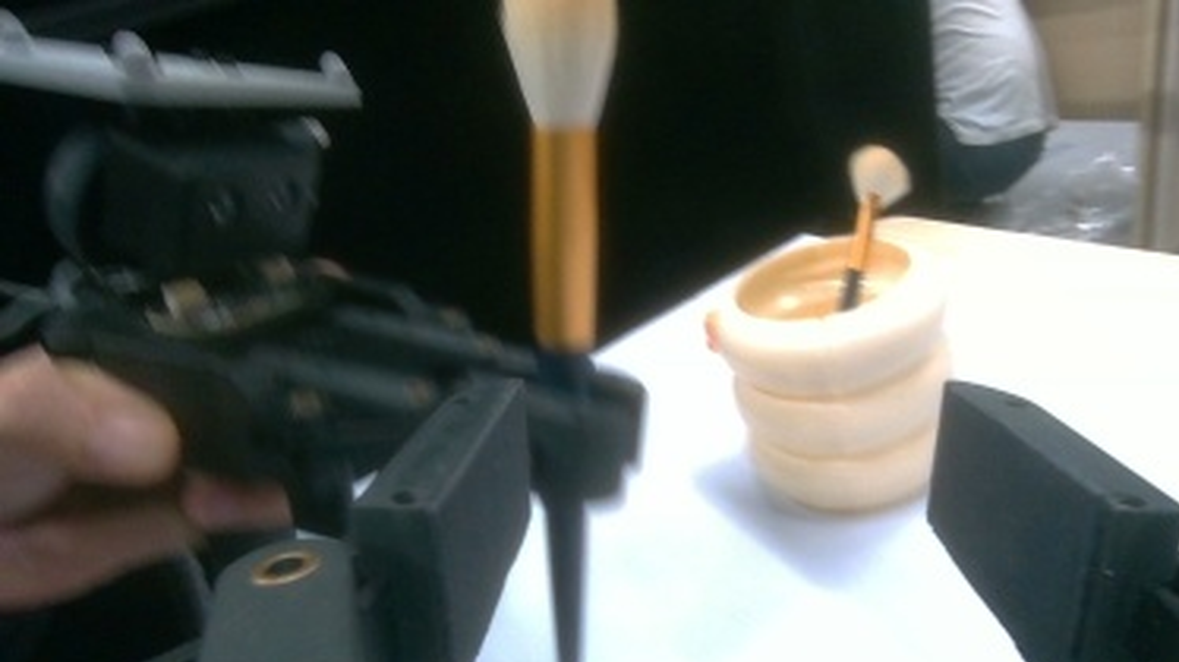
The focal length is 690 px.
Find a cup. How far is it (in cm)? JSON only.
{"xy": [843, 370], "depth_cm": 26.6}
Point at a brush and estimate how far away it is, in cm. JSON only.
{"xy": [877, 178], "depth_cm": 31.0}
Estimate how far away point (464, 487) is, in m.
0.080
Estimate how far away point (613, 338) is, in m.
0.577
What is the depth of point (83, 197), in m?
0.151
